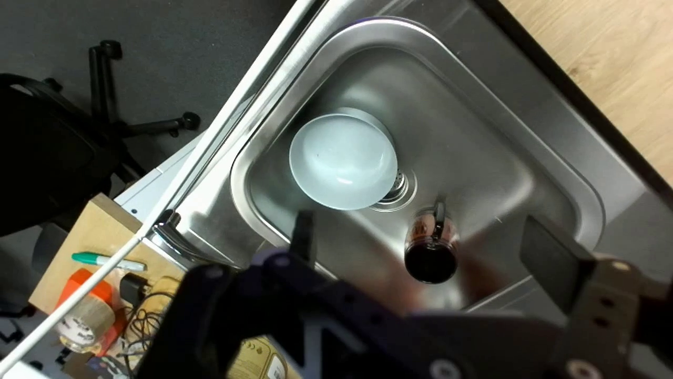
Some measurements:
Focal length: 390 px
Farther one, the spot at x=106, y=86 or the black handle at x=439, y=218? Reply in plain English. Of the spot at x=106, y=86 and the black handle at x=439, y=218, the more distant from the viewpoint is the spot at x=106, y=86.
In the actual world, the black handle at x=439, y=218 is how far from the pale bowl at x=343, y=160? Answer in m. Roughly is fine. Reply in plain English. Measured in 3D, the distance from the black handle at x=439, y=218 to the pale bowl at x=343, y=160 is 0.20 m.
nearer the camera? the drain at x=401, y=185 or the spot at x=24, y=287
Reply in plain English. Between the drain at x=401, y=185 and the spot at x=24, y=287, the lens is nearest to the drain at x=401, y=185.
